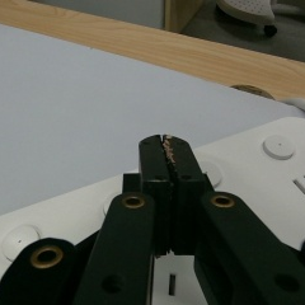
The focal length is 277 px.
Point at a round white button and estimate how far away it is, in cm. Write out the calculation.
Pixel: (279, 149)
Edges: (263, 147), (294, 147)
Size in pixels = 294 - 263 = 31 px
Real size ≈ 1.5 cm
Depth = focal length · real size / size in pixels = 277 · 1.5 / 31 = 13.4 cm
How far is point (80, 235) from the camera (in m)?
0.112
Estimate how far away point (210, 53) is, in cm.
28.8
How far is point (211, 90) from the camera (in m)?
0.216
